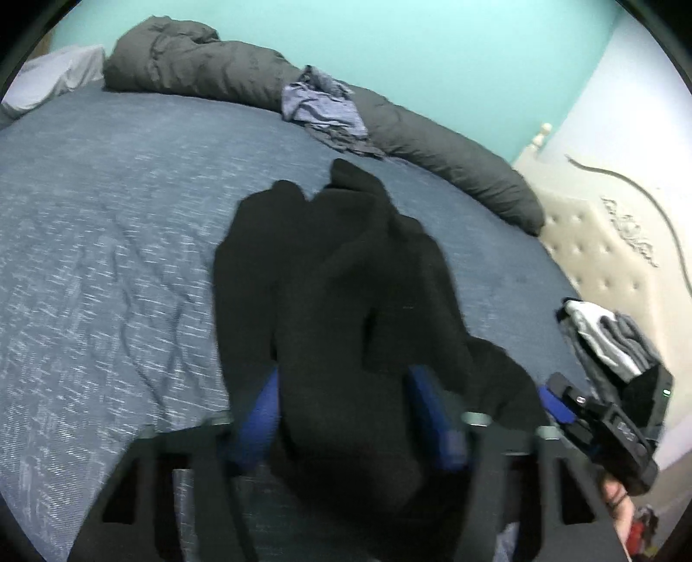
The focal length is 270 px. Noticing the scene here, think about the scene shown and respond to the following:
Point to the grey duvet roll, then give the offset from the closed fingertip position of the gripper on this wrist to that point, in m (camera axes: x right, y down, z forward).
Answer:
[437, 143], offset (0.296, -0.521, 0.598)

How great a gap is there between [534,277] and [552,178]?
699 mm

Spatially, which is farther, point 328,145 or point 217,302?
point 328,145

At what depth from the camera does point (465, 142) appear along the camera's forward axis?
77.6 centimetres

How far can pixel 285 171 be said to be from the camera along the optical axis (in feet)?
1.234

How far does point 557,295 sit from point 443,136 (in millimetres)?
643

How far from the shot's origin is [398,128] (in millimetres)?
680

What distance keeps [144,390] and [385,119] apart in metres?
0.825

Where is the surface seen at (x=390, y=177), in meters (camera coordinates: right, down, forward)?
(0.107, -0.277, 0.594)

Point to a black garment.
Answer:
(342, 277)

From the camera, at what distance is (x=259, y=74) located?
47.8cm

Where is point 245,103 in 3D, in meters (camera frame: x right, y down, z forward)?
(-0.264, -0.495, 0.525)

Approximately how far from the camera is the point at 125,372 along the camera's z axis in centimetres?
12.0

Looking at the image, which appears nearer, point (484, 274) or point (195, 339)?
point (195, 339)

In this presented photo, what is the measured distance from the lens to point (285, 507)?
12.2 cm

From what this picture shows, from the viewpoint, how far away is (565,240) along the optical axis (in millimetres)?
813

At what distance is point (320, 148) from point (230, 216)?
36.4 cm

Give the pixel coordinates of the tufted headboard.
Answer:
(606, 255)

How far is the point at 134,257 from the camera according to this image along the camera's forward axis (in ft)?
0.545

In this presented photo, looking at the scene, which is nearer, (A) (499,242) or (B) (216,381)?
(B) (216,381)
